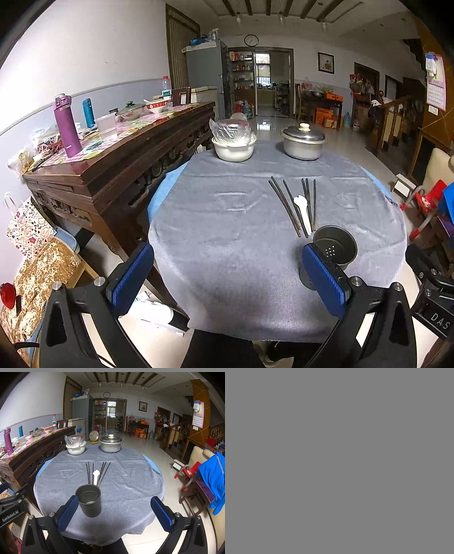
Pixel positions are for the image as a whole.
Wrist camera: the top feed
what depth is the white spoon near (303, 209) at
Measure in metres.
around 0.433 metres
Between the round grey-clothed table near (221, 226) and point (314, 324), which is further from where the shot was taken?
the round grey-clothed table near (221, 226)
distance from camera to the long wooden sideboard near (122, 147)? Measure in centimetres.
around 37.5 centimetres
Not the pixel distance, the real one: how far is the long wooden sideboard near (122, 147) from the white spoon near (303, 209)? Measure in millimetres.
around 499 millimetres
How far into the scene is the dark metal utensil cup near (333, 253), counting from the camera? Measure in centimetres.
around 24.6 centimetres
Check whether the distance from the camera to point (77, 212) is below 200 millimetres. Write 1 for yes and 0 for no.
0
